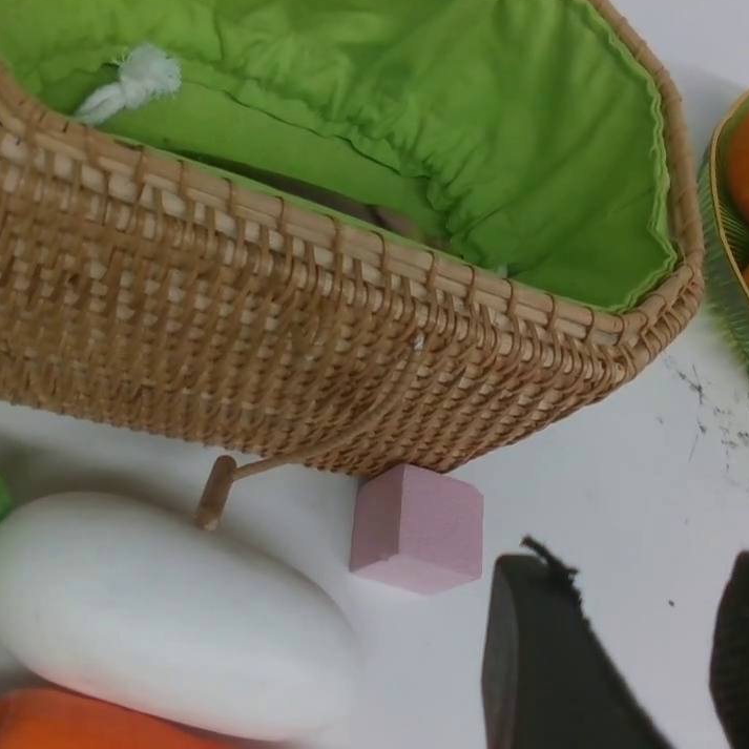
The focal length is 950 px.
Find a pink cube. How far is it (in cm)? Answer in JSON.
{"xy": [418, 508], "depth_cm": 34.5}
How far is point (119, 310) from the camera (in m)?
0.267
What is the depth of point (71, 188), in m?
0.223
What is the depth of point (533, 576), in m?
0.105
